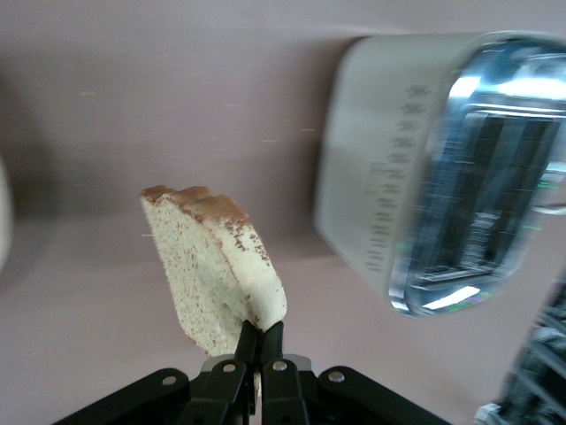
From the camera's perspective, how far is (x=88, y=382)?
0.429 metres

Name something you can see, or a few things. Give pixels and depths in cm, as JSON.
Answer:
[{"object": "chrome-topped toaster", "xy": [442, 169], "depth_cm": 25.7}, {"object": "slice", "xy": [213, 258], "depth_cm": 15.2}]

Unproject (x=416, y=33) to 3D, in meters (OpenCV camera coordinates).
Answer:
(0.153, -0.210, 0.394)

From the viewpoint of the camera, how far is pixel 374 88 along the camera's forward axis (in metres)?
0.303

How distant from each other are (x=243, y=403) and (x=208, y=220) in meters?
0.072

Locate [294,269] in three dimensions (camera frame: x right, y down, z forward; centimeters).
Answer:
(1.4, 7.7, 47.6)

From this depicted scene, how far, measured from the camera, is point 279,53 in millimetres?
349

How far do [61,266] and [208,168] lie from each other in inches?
7.33

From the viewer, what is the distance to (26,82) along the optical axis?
0.936ft

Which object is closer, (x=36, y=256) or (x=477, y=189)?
(x=477, y=189)

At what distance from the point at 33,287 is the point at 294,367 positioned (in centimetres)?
36.0

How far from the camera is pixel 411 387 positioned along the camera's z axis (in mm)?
732

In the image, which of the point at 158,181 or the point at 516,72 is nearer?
the point at 516,72

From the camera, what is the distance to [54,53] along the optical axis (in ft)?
0.933

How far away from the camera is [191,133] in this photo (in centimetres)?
35.1

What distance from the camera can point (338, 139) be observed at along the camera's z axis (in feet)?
1.189

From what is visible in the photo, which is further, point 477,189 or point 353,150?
point 353,150

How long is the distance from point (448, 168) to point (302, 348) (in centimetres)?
39.6
